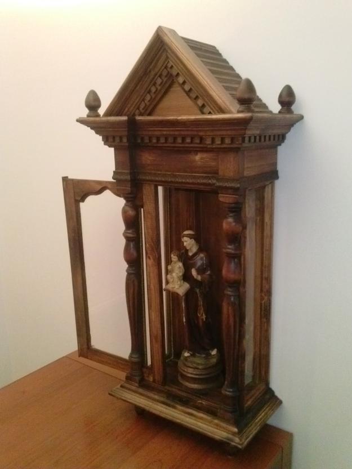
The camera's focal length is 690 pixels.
Q: Say the depth of the saint anthony figure at (196, 298). (Unit: millimeters) Reply in plain English.
A: Around 1149 mm.
Q: Say the depth of the carved cornice at (195, 130). (Unit: millimeters) Reply in plain English.
A: Around 959 mm.
Q: Say the depth of the glass pane at (105, 273). (Unit: millimeters) Reply in plain English.
A: Around 1351 mm.
Q: Say the depth of the turned wooden column at (231, 303). (Unit: millimeters) Reply in plain English.
A: Around 999 mm.
Q: Say the depth of pixel (52, 228). (Unit: millimeters) Reply in plain English.
A: Around 1478 mm.
Q: Say the depth of the baby jesus figurine at (176, 275). (Unit: millimeters) Reply in plain English.
A: Around 1108 mm.
